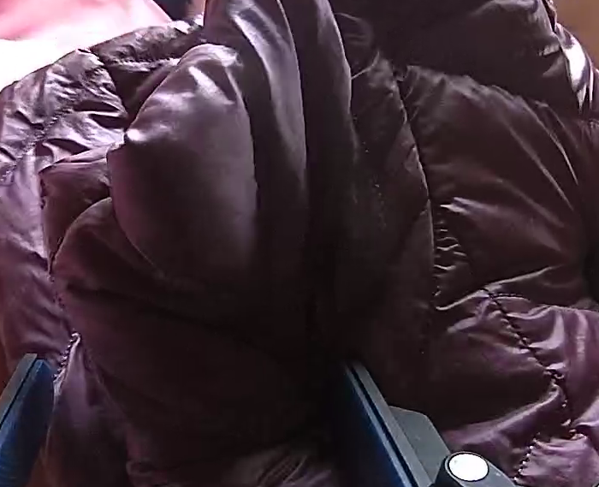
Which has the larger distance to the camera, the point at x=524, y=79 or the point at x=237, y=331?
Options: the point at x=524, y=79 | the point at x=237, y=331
the point at x=524, y=79
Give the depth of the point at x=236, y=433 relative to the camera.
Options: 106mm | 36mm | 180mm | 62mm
106mm
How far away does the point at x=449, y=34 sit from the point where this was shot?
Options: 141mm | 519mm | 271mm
141mm
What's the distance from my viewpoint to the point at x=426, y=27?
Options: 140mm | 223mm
140mm
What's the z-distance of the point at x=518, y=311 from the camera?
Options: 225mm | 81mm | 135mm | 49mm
135mm
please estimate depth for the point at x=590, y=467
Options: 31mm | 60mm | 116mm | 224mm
116mm
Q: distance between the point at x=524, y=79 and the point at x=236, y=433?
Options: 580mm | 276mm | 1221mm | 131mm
131mm
